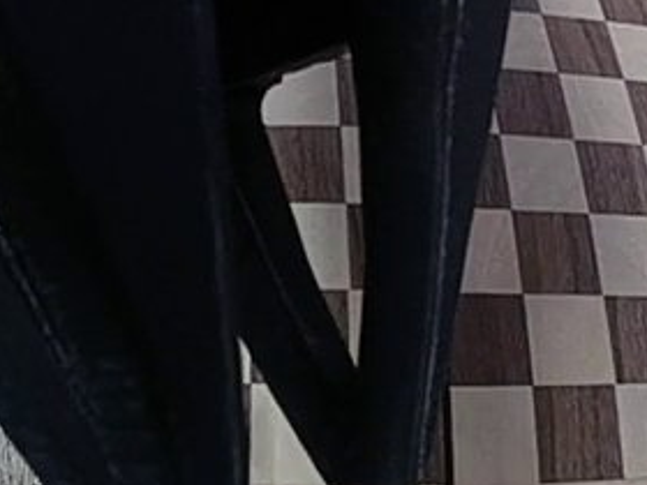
The point at (209, 331) and the point at (387, 105): which is further from the camera? Answer: the point at (387, 105)
Next, the distance between the point at (176, 384) and the point at (86, 437). Answer: 0.021 meters
how far away is the point at (128, 81) from the camera in this shot Answer: 0.051 meters
distance camera the point at (220, 185) Answer: 0.060 meters
Quick one: depth of the point at (86, 437)? Answer: 0.076 meters
